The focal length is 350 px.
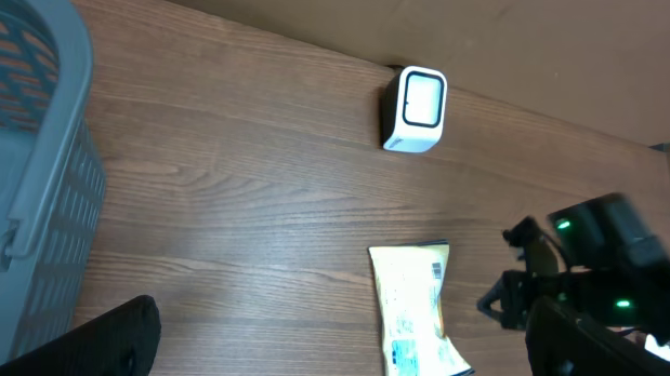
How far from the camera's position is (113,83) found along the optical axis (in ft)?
1.572

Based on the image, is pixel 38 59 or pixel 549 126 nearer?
pixel 38 59

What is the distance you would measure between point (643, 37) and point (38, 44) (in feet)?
2.526

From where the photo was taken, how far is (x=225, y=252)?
48.2 cm

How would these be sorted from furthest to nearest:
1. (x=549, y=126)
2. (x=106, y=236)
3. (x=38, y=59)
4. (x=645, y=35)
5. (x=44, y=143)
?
(x=549, y=126) → (x=645, y=35) → (x=106, y=236) → (x=38, y=59) → (x=44, y=143)

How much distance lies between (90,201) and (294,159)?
272mm

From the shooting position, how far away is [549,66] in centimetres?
62.2

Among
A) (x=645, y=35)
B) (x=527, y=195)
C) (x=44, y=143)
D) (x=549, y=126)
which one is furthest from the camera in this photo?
(x=549, y=126)

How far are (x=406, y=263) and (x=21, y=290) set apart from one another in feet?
1.582

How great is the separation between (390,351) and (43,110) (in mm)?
535

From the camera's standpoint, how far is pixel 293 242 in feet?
1.699

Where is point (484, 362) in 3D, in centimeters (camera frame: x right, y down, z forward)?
(25.3, 29.6, 58.7)

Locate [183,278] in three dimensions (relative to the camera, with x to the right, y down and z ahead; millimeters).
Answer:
(-198, 118, 457)

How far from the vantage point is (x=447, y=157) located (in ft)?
2.147

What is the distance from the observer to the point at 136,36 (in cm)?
50.4

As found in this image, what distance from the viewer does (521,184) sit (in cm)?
70.7

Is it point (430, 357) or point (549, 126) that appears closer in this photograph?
point (430, 357)

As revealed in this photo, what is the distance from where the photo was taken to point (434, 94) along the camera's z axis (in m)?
0.566

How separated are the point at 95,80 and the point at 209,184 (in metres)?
0.203

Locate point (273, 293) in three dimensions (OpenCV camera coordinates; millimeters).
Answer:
(-87, 148, 492)

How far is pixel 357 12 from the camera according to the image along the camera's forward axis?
53.6 cm

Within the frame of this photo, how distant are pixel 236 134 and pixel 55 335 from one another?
316mm

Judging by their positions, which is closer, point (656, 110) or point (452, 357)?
point (452, 357)
